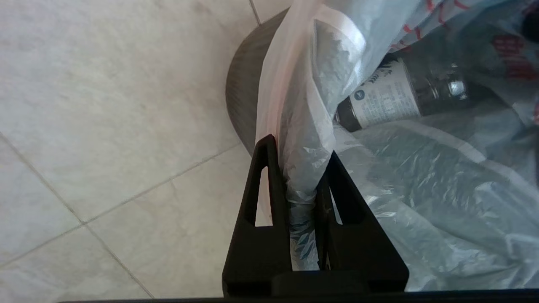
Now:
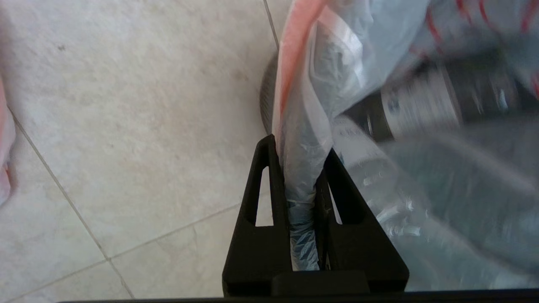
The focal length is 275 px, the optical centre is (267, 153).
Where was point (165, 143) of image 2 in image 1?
[127, 91]
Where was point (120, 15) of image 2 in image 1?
out of view
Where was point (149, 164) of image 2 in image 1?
[112, 116]
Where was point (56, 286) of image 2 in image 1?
[31, 257]
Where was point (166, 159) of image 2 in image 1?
[131, 109]
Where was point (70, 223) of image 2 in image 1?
[33, 188]
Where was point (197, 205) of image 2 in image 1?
[173, 158]
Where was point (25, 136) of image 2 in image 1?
out of view
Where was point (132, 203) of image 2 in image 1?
[100, 161]
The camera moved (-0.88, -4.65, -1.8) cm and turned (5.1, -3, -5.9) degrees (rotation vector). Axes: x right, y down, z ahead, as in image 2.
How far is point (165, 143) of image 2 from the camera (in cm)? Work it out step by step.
Same point in image 1: (127, 91)
Lens distortion: small
With the camera's turn undone = (127, 91) rotated by (-5.1, 3, 5.9) degrees = (152, 105)
Shift in y = 105 - 143 = -38 px
Pixels from centre = 105 - 153 = -48 px
Depth = (focal length × move down - pixels from centre × move ahead) / shift = (275 × (-4.65) - (-48) × (-1.8)) / (-38) = (-1278.75 - 86.4) / (-38) = -1365.15 / (-38) = 35.9 cm
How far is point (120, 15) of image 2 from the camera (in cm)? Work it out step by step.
Same point in image 1: out of view, so can't triangulate
Depth ≈ 31.4 cm
